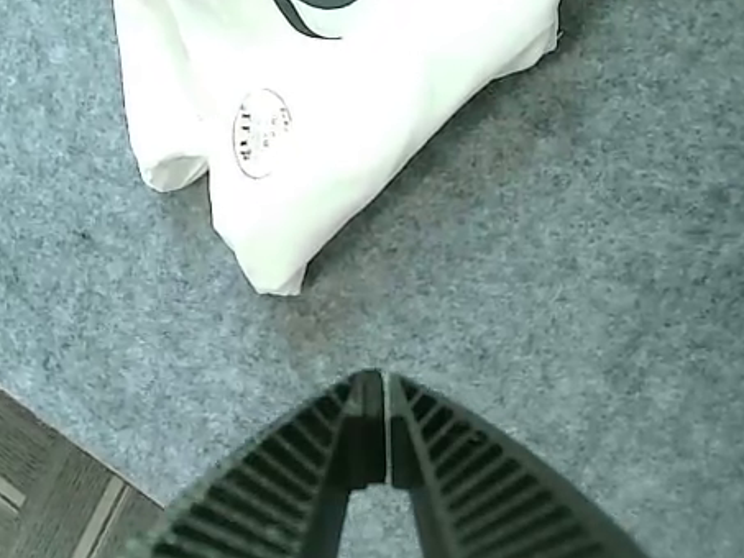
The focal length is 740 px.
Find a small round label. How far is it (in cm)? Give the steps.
Position in the image: (265, 118)
Endpoints: (244, 173), (274, 93)
Apparent size = √((274 - 244)² + (173 - 93)²) = 85 px
Physical size ≈ 2.5 cm
Depth = focal length × physical size / apparent size = 740 × 2.5 / 85 = 21.8 cm
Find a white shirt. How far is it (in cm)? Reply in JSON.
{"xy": [312, 18], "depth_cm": 21.1}
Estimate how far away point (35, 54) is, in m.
0.25
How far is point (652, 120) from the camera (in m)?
0.22
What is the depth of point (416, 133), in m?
0.20
